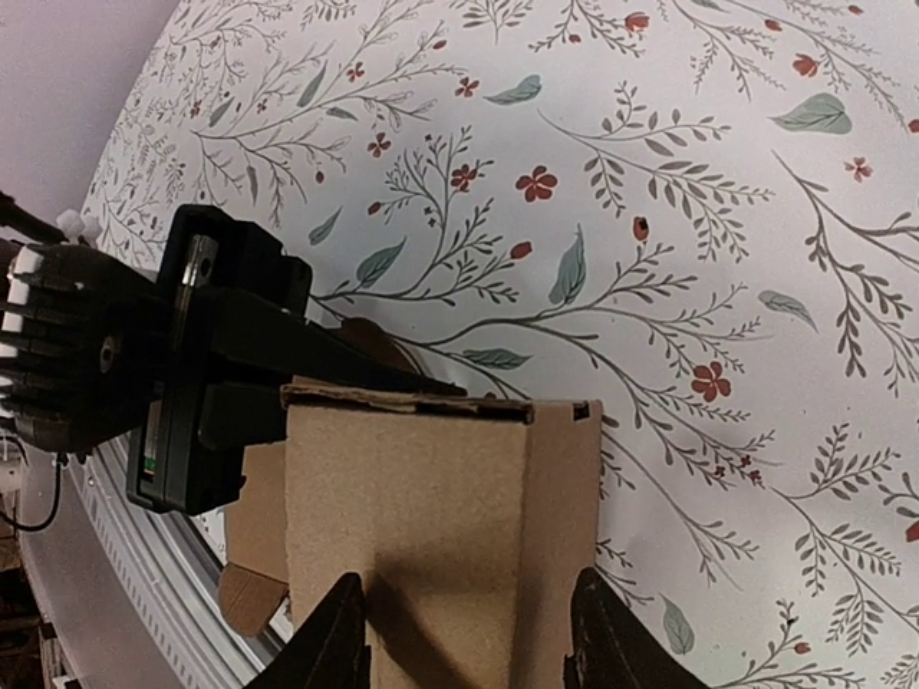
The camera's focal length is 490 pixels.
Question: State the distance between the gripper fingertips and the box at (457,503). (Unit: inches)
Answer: Looks like 1 in.

